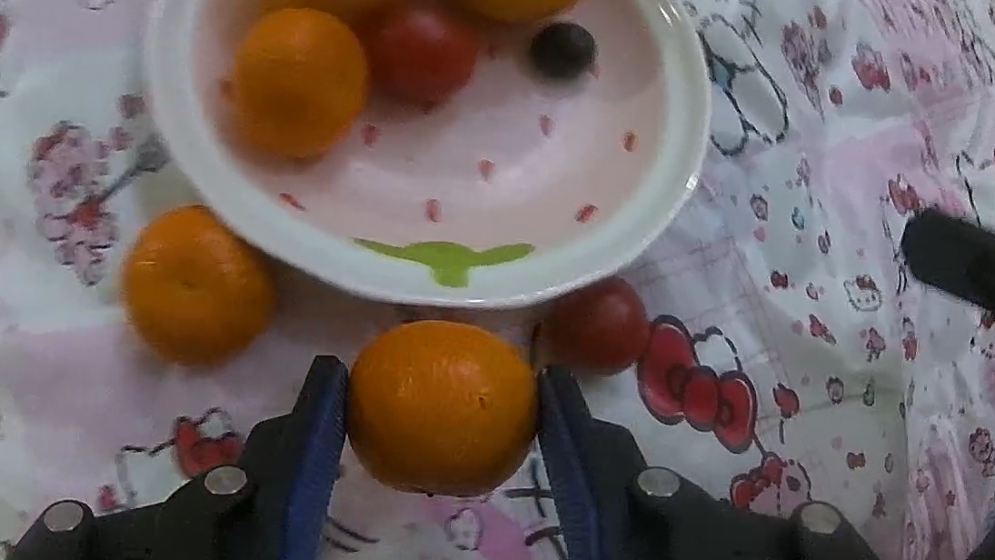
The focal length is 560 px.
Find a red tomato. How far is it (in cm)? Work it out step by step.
Position in the image: (423, 50)
Edge pixels: (400, 3), (443, 99)
Size in the image = sqrt((443 - 400)**2 + (99 - 3)**2) = 105 px
Physical size ~ 3.5 cm
Distance from the camera = focal length * physical size / size in the image = 560 * 3.5 / 105 = 18.7 cm
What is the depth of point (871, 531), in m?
0.146
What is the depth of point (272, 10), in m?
0.167
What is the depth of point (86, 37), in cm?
16.0
